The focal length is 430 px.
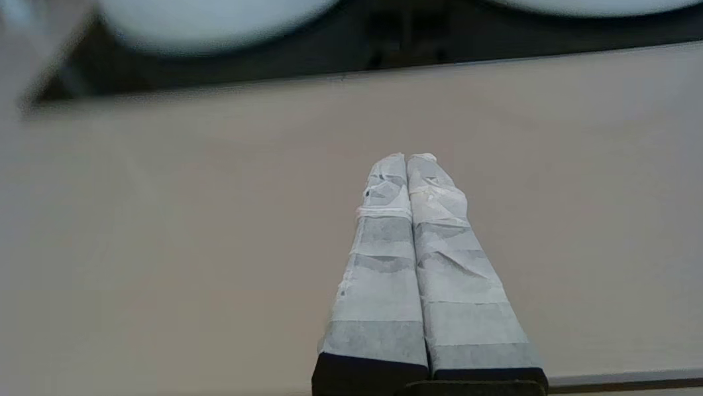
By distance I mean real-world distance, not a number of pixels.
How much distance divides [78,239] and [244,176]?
0.410 feet

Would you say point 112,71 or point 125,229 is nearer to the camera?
point 125,229

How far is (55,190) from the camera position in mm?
351

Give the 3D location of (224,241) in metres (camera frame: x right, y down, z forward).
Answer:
(-0.086, 0.030, 0.295)

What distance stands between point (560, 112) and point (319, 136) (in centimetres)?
19.2

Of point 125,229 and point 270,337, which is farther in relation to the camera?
point 125,229

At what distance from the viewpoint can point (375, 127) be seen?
0.349 meters

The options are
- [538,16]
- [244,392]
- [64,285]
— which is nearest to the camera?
[244,392]

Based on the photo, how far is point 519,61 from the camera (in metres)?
0.378

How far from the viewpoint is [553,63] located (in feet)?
1.210

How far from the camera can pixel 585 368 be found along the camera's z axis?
21.2 centimetres

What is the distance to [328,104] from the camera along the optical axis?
0.374 metres

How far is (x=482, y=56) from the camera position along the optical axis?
0.390m

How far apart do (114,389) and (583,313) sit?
0.260 m

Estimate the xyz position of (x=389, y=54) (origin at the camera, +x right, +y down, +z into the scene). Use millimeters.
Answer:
(37, -136, 408)

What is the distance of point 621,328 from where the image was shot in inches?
8.70

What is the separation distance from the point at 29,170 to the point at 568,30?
49.5 centimetres

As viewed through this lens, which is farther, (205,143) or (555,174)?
(205,143)

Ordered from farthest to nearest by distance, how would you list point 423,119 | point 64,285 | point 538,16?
point 538,16 → point 423,119 → point 64,285

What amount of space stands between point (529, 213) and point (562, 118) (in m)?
0.100

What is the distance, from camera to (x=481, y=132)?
32.8 centimetres

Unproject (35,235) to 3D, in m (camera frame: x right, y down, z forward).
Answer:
(-0.231, 0.028, 0.323)

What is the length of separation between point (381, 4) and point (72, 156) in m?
0.337
